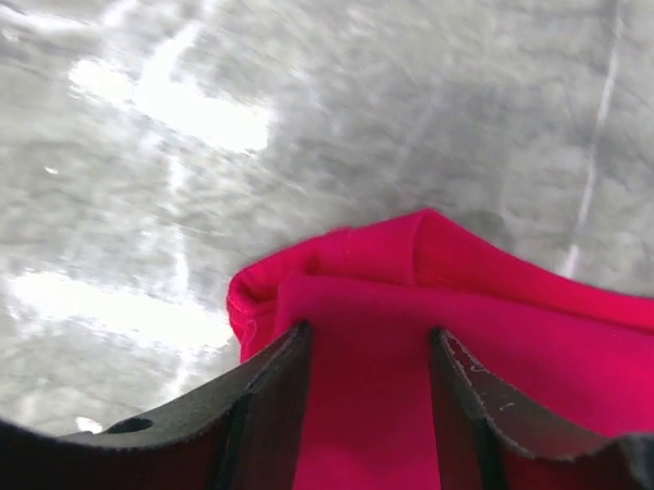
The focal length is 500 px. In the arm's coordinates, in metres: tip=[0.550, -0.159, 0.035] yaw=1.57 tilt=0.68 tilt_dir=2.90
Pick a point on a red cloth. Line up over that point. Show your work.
Red cloth: at (619, 363)
Where the gripper would land: (365, 327)
Offset right in the image ≈ 0.089 m
Offset up in the image ≈ -0.015 m
Image right, in the arm's axes = (cos(yaw), sin(yaw)) = (cos(1.57), sin(1.57)) = (0.001, 1.000)
Image up, in the arm's axes = (-sin(yaw), cos(yaw)) = (-1.000, 0.001)
Move = offset right × image right + offset up × image up = 0.089 × (0.001, 1.000) + (-0.015) × (-1.000, 0.001) = (0.015, 0.089) m
Target = tip + move = (0.550, -0.159) + (0.015, 0.089) = (0.565, -0.070) m
Length of the move = √(0.015² + 0.089²) = 0.090 m
Lined up before moving (within 0.02 m)? 0.090 ≥ 0.02, so no
